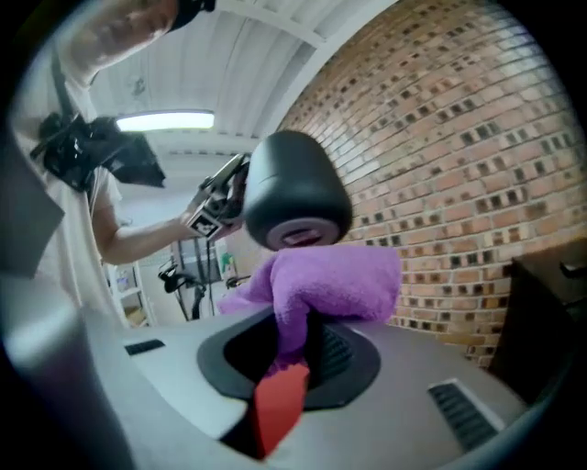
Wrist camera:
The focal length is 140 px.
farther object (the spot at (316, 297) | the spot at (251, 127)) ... The spot at (251, 127).
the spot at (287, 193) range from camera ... 13.0 centimetres.
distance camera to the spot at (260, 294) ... 10.3 centimetres.
